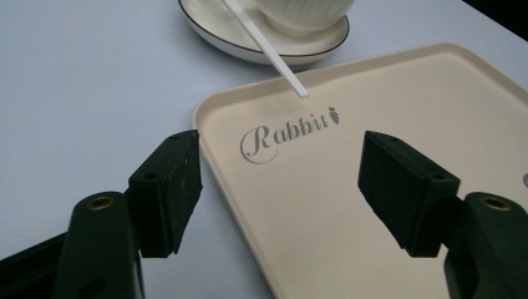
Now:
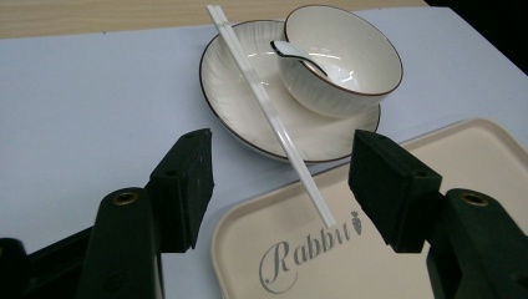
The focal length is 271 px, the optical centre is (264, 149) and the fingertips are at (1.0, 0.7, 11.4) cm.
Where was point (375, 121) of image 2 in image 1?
[344, 32]
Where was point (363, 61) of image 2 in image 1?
out of view
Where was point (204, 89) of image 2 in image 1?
[185, 10]
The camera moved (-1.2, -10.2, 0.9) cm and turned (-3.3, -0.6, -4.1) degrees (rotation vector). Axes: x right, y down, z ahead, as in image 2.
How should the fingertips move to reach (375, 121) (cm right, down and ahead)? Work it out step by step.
Same point in image 1: (344, 32)
Lens distortion: small
Corrected for the turn = (344, 32) rotated by (3.3, 0.6, 4.1) degrees = (358, 19)
Parallax in y = 19 − 121 = -102 px
Pixels from centre = 19 − 149 = -130 px
Depth = (focal length × move down − pixels from centre × move ahead) / parallax = (271 × (-10.2) − (-130) × 0.9) / (-102) = (-2764.2 − (-117)) / (-102) = -2647.2 / (-102) = 26.0 cm
Right of the camera = (x − centre x) × depth / focal length = (375 − 264) × 26.0 / 271 = 10.6 cm
Down from the camera = (y − centre y) × depth / focal length = (121 − 149) × 26.0 / 271 = -2.7 cm
From the fingertips = (right, down, depth) − fingertips = (10.6, -2.7, 26.0) − (1.0, 0.7, 11.4) = (9.6, -3.4, 14.6) cm
Would the fingertips close on that exact spot? no
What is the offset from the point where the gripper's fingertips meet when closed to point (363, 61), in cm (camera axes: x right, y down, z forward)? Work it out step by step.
Same point in image 1: out of view, so can't triangulate
Depth by eye ≈ 27.4 cm
Right of the camera = (x − centre x) × depth / focal length = (363 − 264) × 27.4 / 271 = 10.0 cm
Down from the camera = (y − centre y) × depth / focal length = (61 − 149) × 27.4 / 271 = -8.9 cm
From the fingertips = (right, down, depth) − fingertips = (10.0, -8.9, 27.4) − (1.0, 0.7, 11.4) = (9.0, -9.6, 16.0) cm
Would the fingertips close on that exact spot? no
